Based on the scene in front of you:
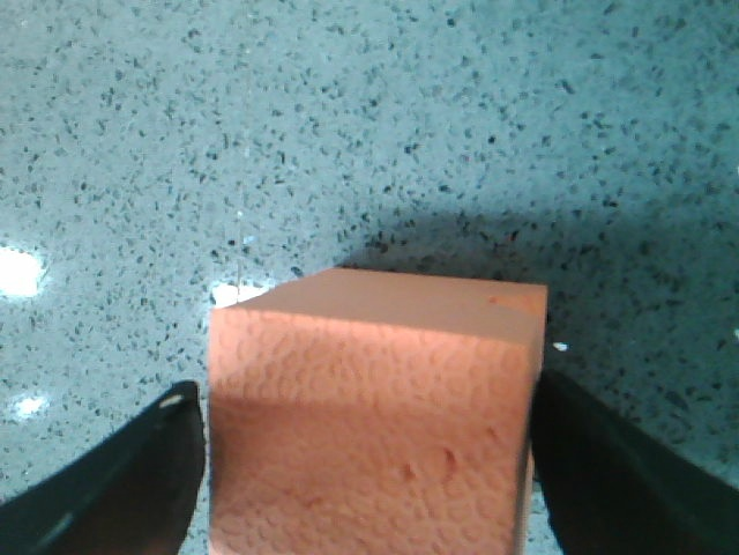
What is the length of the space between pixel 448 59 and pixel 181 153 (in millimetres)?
83

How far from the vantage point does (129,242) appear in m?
0.182

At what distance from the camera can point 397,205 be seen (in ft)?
0.518

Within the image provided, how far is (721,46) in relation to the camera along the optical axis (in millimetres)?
133

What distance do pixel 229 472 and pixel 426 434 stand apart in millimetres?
37

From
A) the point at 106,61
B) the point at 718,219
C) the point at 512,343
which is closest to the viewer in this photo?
the point at 512,343

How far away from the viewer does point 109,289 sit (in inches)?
7.32

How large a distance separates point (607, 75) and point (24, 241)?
0.185 m

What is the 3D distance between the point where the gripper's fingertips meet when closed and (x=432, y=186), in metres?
0.067

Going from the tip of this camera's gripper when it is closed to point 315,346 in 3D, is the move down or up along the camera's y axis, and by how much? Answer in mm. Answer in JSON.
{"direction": "up", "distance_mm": 17}

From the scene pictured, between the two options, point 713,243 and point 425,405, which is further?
point 713,243

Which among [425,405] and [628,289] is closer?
[425,405]

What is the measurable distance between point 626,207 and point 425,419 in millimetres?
82

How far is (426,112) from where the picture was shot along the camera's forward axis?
15.3cm

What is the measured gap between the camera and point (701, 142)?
0.137 metres

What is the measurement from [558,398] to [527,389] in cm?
1.1

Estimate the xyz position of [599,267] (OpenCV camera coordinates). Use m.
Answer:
(0.060, 0.001, 0.146)

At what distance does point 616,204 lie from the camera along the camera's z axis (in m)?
0.143

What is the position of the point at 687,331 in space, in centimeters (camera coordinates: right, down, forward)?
(8.0, 1.7, 14.3)

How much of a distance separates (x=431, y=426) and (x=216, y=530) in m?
0.046

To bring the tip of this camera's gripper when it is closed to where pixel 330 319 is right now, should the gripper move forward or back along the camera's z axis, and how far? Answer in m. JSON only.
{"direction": "back", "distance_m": 0.017}

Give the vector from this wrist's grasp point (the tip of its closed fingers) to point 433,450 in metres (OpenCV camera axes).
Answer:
(0.009, 0.000, -0.018)

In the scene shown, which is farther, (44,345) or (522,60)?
(44,345)

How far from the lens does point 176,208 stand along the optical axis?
0.578 ft

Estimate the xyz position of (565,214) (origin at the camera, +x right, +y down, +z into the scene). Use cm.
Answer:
(5.1, -1.3, 14.7)

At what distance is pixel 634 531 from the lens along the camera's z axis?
2.99 inches

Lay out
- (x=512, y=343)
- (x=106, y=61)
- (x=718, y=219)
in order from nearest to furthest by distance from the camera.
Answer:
(x=512, y=343), (x=718, y=219), (x=106, y=61)
